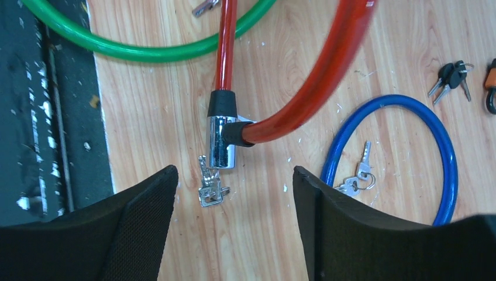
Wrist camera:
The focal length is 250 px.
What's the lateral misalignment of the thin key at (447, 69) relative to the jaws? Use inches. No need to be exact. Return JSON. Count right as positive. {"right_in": 10}
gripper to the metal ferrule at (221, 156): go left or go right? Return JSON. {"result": "left"}
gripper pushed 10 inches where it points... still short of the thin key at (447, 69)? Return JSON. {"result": false}
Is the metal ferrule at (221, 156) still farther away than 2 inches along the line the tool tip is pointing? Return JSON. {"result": false}
